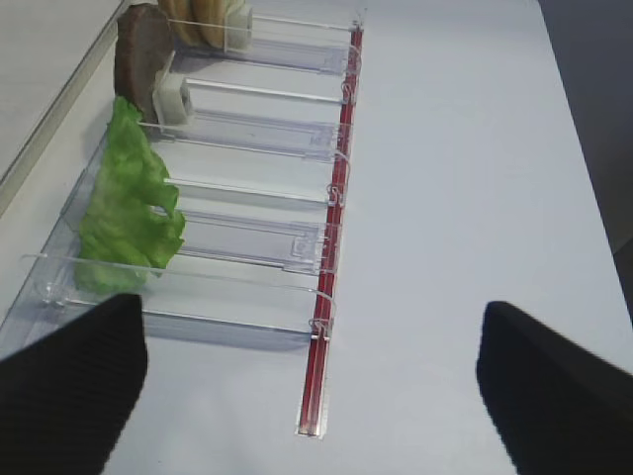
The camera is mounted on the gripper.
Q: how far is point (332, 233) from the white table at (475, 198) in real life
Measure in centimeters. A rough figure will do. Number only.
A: 12
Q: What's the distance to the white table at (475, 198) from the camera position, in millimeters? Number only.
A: 374
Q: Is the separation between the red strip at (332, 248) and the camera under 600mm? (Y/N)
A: Y.
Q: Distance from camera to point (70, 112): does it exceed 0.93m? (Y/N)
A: N.
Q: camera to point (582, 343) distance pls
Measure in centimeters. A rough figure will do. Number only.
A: 31
